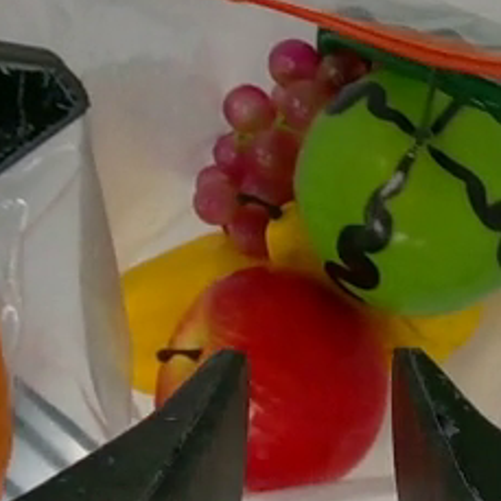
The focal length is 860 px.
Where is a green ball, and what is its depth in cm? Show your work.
Position in the image: (418, 219)
Edges: (369, 302), (462, 101)
Apparent size = √((462 − 369)² + (302 − 101)²) = 221 px
True size ≈ 6.8 cm
Depth = focal length × true size / apparent size = 860 × 6.8 / 221 = 26.5 cm
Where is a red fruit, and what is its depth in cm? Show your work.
Position in the image: (318, 359)
Edges: (198, 301), (363, 454)
Apparent size = √((363 − 198)² + (454 − 301)²) = 225 px
True size ≈ 7.5 cm
Depth = focal length × true size / apparent size = 860 × 7.5 / 225 = 28.7 cm
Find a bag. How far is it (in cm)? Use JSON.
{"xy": [147, 121], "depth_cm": 43.3}
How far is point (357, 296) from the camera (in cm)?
28.4
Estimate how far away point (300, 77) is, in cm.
31.2
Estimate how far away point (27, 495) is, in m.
0.085
